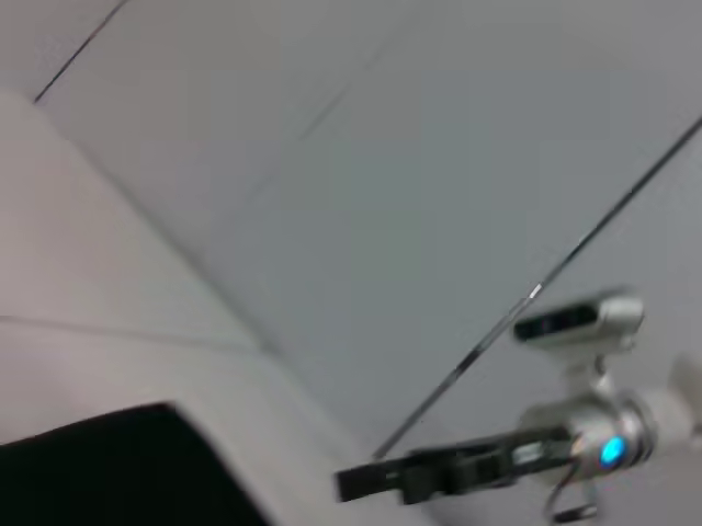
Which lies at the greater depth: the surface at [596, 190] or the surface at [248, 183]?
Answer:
surface at [248, 183]
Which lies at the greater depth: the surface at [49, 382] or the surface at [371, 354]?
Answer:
surface at [371, 354]
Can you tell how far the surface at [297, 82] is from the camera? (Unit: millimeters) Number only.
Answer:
948
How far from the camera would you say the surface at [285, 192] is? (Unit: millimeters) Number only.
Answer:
928
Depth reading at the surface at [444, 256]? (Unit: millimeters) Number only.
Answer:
852
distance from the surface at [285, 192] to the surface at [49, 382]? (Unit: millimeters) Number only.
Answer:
526
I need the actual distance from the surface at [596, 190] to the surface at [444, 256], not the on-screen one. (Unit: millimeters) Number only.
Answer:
197
